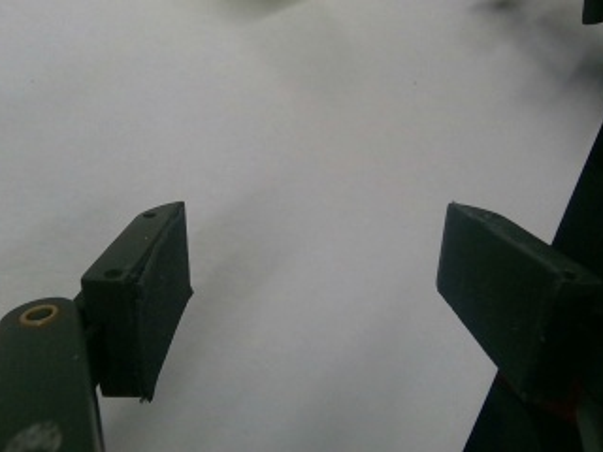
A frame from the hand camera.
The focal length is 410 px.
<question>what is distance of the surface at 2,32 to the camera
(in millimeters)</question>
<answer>148 mm.</answer>
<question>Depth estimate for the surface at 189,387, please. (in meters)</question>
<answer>0.129 m.</answer>
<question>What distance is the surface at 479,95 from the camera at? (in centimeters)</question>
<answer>26.4 cm.</answer>
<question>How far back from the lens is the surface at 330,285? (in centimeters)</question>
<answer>16.4 cm.</answer>
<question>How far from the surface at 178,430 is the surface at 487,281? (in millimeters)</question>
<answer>98 mm.</answer>
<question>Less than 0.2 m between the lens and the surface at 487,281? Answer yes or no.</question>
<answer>Yes.</answer>
